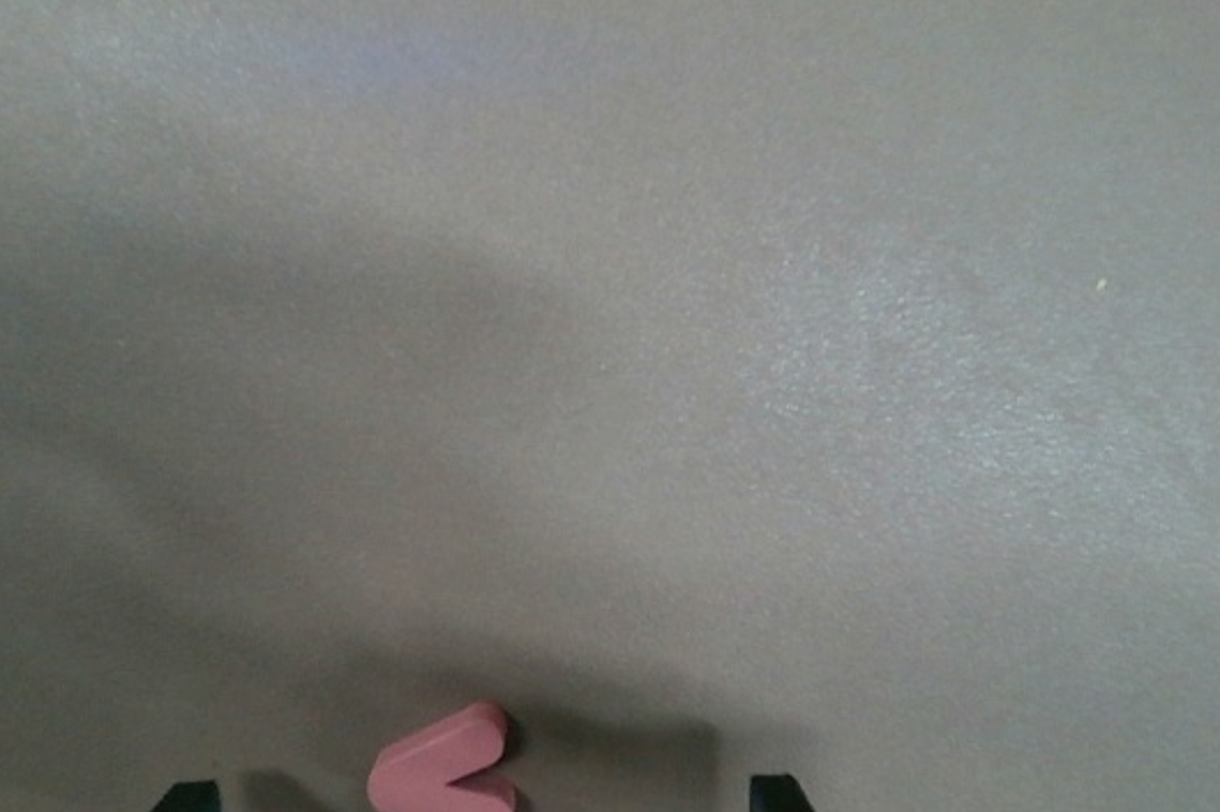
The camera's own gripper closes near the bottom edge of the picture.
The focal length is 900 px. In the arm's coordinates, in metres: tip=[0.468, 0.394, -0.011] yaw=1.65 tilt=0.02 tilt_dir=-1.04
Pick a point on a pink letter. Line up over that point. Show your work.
Pink letter: pixel (446, 803)
Going straight down, the gripper lands at: (488, 789)
Offset right in the picture ≈ -0.006 m
Offset up in the picture ≈ 0.004 m
Picture right, in the arm's axes = (cos(yaw), sin(yaw)) = (cos(1.65), sin(1.65)) = (-0.079, 0.997)
Picture up, in the arm's axes = (-sin(yaw), cos(yaw)) = (-0.997, -0.079)
Move = offset right × picture right + offset up × picture up = -0.006 × (-0.079, 0.997) + 0.004 × (-0.997, -0.079) = (-0.004, -0.006) m
Goal = tip + move = (0.468, 0.394) + (-0.004, -0.006) = (0.464, 0.388) m
Distance to move = √((-0.004)² + (-0.006)²) = 0.007 m
Lined up to begin with (within 0.02 m)? 0.007 < 0.02, so yes
